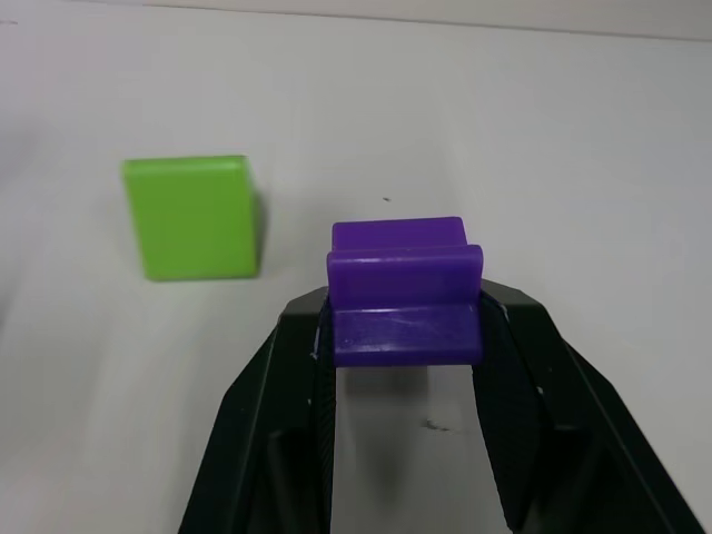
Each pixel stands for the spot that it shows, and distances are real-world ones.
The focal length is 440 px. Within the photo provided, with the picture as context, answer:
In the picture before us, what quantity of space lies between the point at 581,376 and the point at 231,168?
9.4 centimetres

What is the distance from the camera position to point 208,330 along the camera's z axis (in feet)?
0.404

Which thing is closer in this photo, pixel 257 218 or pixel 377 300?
pixel 377 300

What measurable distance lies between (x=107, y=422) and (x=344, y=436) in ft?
0.193

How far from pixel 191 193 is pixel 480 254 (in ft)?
0.255

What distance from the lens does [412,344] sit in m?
0.082

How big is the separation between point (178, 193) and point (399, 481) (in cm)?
9.1

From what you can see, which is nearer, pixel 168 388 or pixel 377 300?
pixel 377 300

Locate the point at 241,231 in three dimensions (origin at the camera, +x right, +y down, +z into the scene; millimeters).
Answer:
(-33, -9, 126)

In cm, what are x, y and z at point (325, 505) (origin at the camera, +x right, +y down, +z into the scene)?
(-0.5, 3.8, 6.8)

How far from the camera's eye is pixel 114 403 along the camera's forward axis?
0.110 meters

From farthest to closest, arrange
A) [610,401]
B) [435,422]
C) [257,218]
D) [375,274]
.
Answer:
1. [257,218]
2. [435,422]
3. [375,274]
4. [610,401]

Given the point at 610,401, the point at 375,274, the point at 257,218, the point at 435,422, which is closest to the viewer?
the point at 610,401

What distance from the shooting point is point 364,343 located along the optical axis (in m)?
0.083

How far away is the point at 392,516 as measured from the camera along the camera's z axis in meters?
0.095

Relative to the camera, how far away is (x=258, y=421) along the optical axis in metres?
0.061

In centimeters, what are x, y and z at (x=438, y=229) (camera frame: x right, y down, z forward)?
(1.8, -0.7, 9.7)

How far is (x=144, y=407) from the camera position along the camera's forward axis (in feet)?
0.360

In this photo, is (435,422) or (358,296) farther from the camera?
(435,422)

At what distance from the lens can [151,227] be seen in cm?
12.1

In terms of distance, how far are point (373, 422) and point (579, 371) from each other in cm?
5.7

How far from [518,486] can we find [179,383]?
0.281 feet

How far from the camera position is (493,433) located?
0.076 metres
